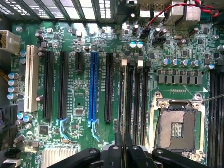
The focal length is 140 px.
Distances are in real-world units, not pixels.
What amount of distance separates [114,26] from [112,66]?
0.187 ft

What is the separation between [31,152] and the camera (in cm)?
18.7

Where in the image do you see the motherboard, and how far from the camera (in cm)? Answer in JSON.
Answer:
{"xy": [80, 105], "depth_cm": 18.8}

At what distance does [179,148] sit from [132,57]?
14.0cm

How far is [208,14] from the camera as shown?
181mm

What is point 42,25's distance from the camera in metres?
0.188

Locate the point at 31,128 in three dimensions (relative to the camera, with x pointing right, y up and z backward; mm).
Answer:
(-111, -59, -187)

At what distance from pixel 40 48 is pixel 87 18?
73 mm

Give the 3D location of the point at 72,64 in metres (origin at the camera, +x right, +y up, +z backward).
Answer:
(-0.054, 0.028, -0.189)

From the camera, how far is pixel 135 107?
0.614 ft

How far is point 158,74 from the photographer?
0.189 m

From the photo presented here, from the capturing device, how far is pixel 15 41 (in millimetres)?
175

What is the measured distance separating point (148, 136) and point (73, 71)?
0.136 m

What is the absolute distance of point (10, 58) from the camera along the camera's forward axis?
188mm

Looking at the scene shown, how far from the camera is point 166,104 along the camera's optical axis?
0.612 ft
